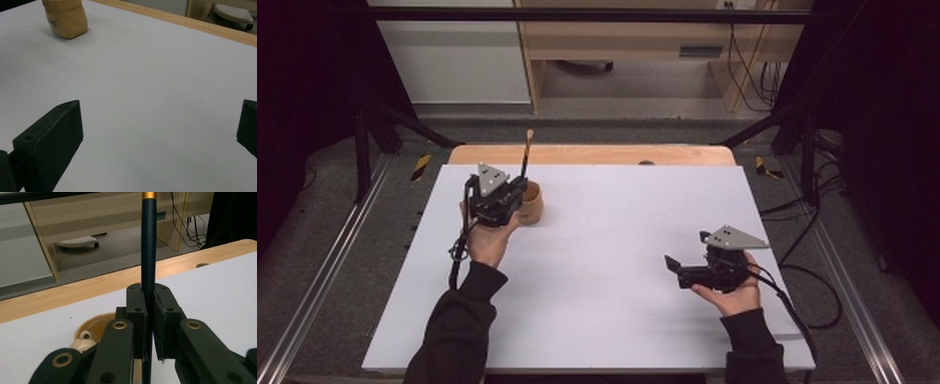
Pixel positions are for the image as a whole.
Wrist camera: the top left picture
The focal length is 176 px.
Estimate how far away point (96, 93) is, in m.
0.26
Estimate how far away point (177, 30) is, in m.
0.39
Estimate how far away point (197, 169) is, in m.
0.18
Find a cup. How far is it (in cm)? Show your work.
Position in the image: (65, 18)
Edges: (48, 21), (84, 11)
Size in the image = sqrt((84 - 48)^2 + (21 - 11)^2) = 37 px
Physical size ≈ 7.3 cm
Depth = focal length * physical size / size in the image = 176 * 7.3 / 37 = 34.7 cm
